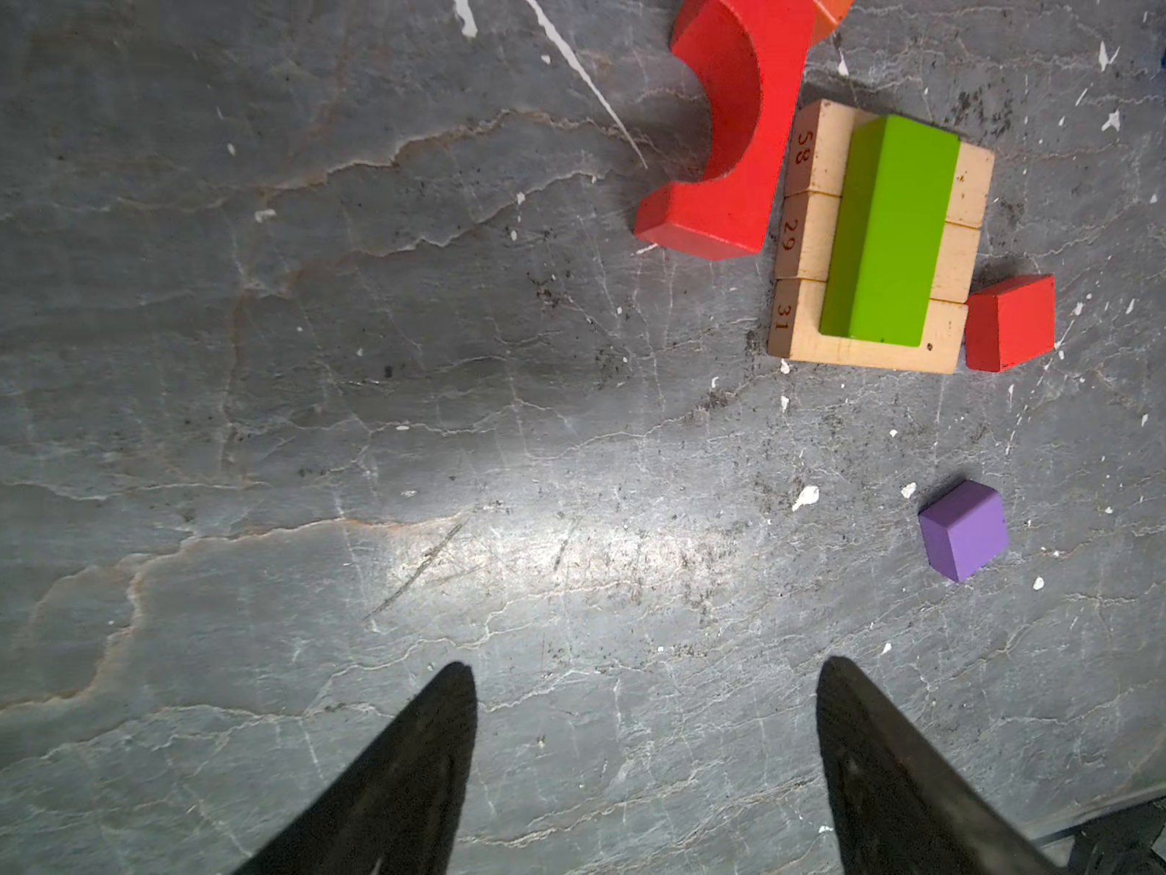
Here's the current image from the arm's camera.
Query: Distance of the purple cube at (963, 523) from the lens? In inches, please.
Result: ~8.0 inches
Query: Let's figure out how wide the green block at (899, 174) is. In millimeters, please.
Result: ~33 millimeters
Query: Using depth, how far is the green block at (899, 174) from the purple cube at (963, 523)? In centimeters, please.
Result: ~13.6 centimeters
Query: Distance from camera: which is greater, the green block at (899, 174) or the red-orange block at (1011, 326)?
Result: The red-orange block
